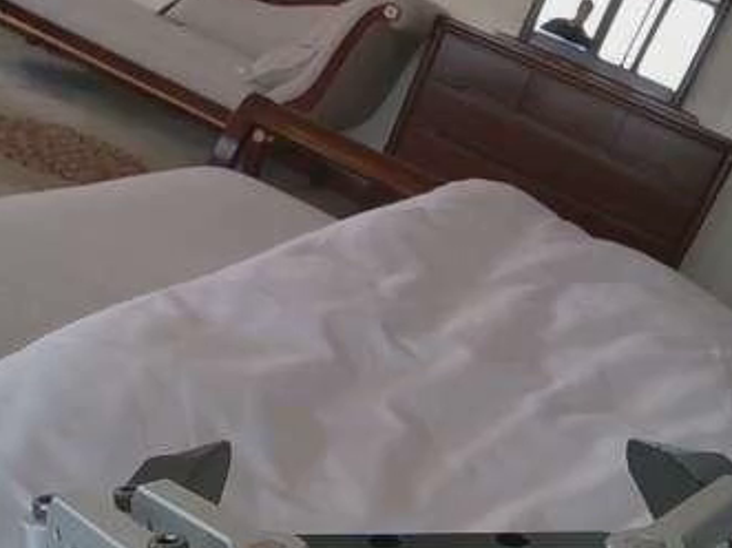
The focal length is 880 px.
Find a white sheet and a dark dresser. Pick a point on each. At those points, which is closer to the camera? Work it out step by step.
White sheet: pixel (447, 359), depth ≈ 73.8 cm
Dark dresser: pixel (624, 164), depth ≈ 297.1 cm
Depths: 73.8 < 297.1
Closer: white sheet
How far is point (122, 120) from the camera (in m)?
3.32
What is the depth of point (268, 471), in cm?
47.9
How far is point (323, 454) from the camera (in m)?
0.53
